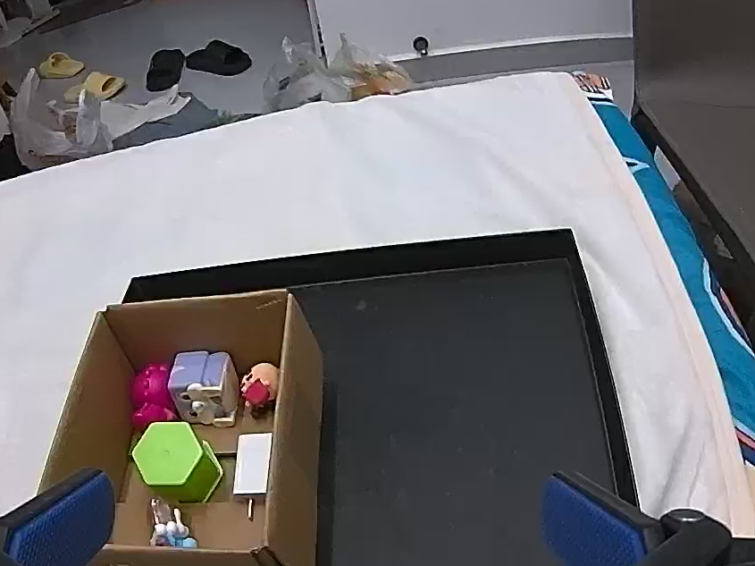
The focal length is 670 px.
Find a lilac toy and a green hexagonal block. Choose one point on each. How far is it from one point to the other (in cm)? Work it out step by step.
Lilac toy: pixel (202, 382), depth ≈ 47.0 cm
Green hexagonal block: pixel (178, 460), depth ≈ 42.1 cm
Gap across the image ≈ 4.7 cm
Depth gap = 47.0 − 42.1 = 4.9 cm
Straight-line distance = √(gap across the image² + depth gap²) = √(4.7² + 4.9²) = 6.8 cm
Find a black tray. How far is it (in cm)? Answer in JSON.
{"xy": [450, 404], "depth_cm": 47.7}
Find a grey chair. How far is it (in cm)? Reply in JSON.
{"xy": [745, 82], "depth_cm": 74.5}
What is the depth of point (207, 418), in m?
0.486
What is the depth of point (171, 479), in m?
0.414
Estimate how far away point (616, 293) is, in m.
0.507
